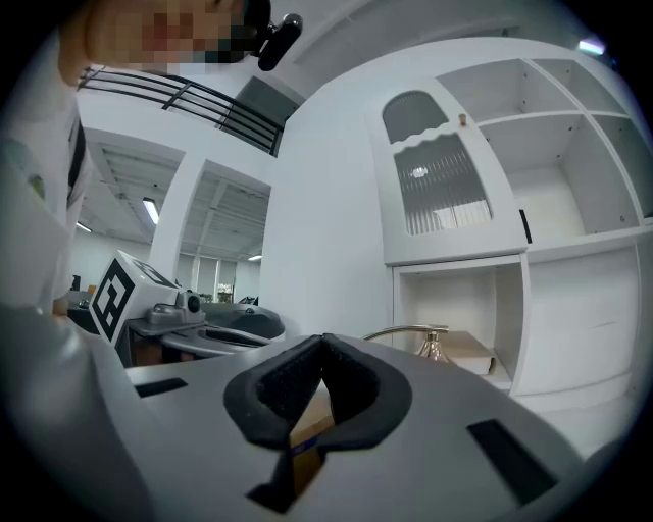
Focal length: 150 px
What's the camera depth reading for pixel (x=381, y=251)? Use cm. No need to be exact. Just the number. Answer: 63
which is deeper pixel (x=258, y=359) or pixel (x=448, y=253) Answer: pixel (x=448, y=253)
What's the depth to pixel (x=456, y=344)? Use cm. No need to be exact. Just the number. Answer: 29
